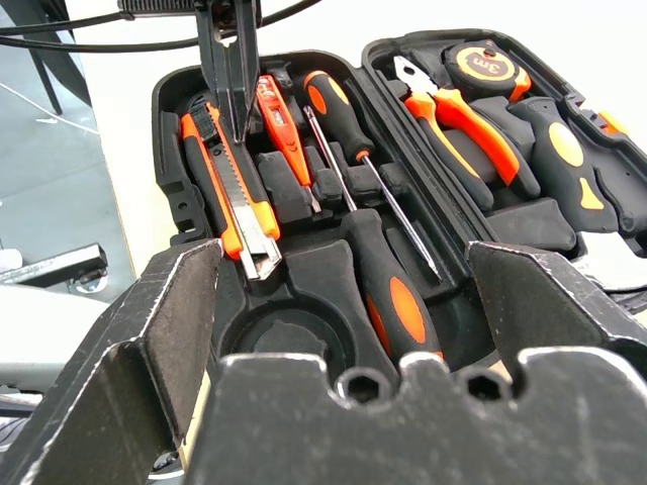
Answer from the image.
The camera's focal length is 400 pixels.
The pliers at <461, 125> sit 0.273 m from the camera.
Judging by eye, point <388, 314> is 0.188 m from the camera.
From where the picture was taken, point <505, 172> is about 0.251 m away.
